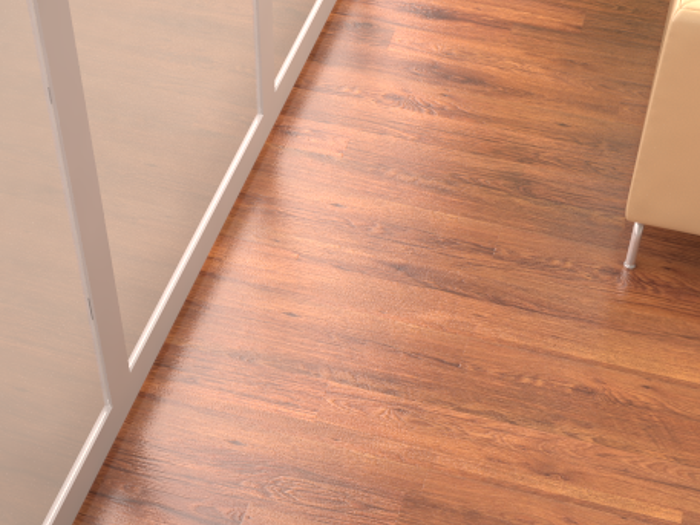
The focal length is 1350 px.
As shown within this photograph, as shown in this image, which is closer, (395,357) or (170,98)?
(170,98)

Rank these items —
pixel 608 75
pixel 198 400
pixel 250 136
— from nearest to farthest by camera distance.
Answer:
pixel 198 400
pixel 250 136
pixel 608 75

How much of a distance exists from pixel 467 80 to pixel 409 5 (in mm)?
395

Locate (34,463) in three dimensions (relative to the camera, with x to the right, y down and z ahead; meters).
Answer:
(-0.60, 0.38, 2.60)

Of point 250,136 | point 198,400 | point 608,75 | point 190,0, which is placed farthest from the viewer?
point 608,75

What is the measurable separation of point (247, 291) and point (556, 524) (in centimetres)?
97

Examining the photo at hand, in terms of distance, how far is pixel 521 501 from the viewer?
2937 mm

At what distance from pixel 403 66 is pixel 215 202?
88 centimetres

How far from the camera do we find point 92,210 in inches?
102

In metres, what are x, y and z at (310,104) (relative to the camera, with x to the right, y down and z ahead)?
(-0.11, -0.45, 3.84)

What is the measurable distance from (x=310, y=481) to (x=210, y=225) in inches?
29.3

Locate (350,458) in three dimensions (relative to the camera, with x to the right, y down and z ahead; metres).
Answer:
(0.00, 0.44, 3.01)

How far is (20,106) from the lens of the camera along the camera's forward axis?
2.21 m

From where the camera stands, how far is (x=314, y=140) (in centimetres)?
374

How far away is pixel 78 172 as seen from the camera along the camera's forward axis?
8.16 ft

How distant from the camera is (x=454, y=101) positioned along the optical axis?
12.7 ft

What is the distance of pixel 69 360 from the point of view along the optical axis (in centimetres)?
266

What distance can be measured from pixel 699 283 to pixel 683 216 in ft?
0.78

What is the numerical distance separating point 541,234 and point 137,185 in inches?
45.8

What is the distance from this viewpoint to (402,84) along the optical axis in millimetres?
3911

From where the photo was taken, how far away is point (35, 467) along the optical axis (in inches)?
103

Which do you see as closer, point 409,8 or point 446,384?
point 446,384

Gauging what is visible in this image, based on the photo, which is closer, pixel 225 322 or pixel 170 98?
pixel 170 98
